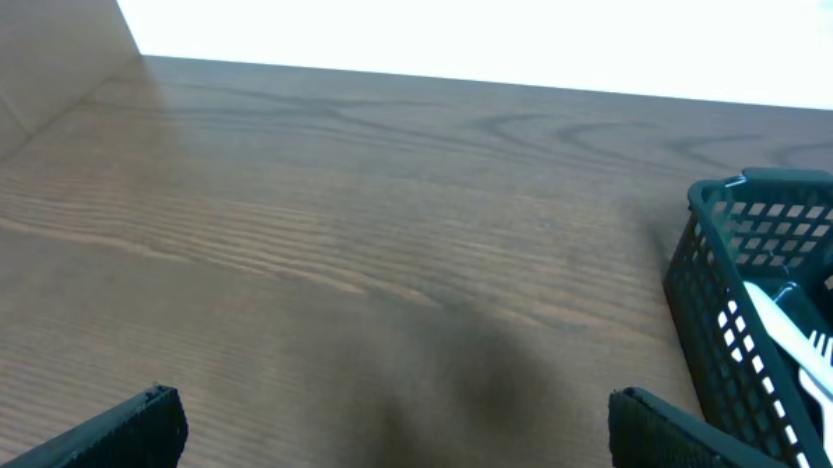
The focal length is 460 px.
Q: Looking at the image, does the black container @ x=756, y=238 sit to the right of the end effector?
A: Yes
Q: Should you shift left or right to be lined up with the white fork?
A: Right
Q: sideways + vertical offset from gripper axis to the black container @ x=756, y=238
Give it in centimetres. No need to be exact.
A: 26 cm right; 6 cm down
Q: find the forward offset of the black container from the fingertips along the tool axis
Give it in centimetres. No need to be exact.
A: 22 cm
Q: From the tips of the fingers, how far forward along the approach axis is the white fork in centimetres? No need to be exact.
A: 15 cm
